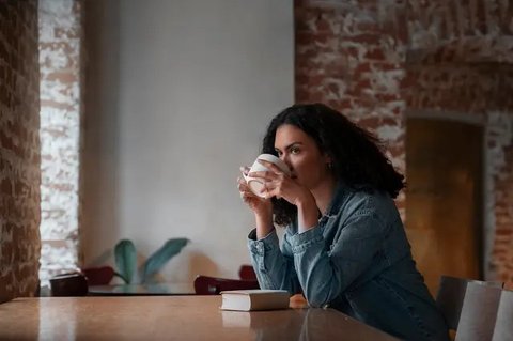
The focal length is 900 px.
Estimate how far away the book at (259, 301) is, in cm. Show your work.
Edges: (221, 300), (289, 300)
Actual size ~ 20.6 cm
Apparent size = 289 - 221 = 68 px
Depth = focal length * actual size / apparent size = 900 * 20.6 / 68 = 272.6 cm
